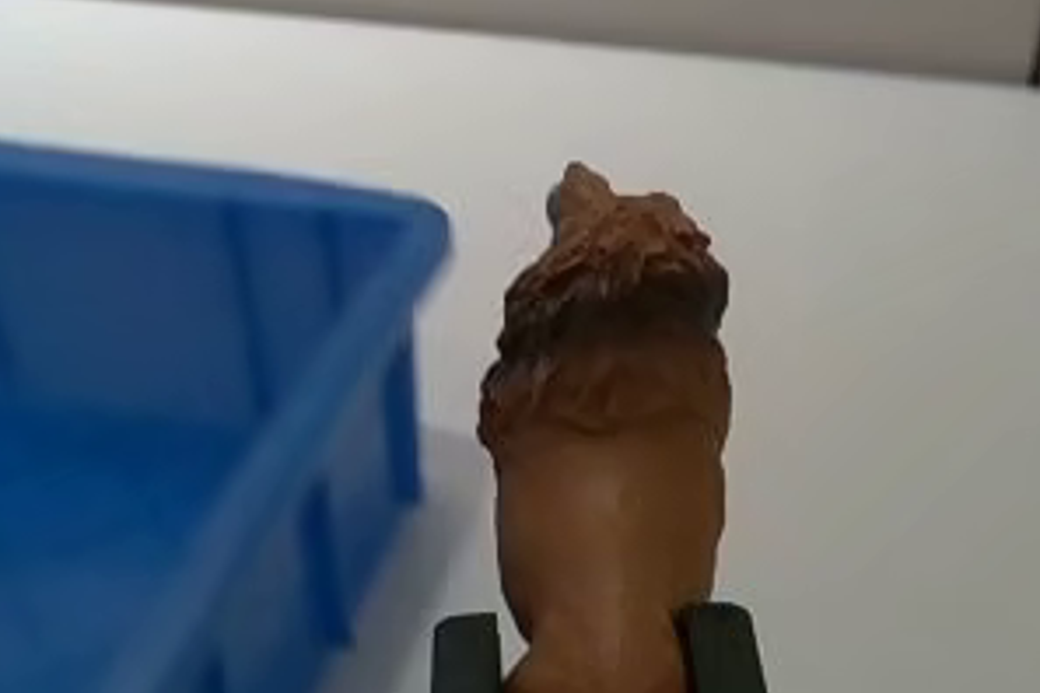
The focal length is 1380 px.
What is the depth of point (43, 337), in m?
0.35
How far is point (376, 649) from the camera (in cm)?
29.2
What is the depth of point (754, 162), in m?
0.48
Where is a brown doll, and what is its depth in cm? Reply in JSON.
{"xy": [611, 379], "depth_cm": 17.2}
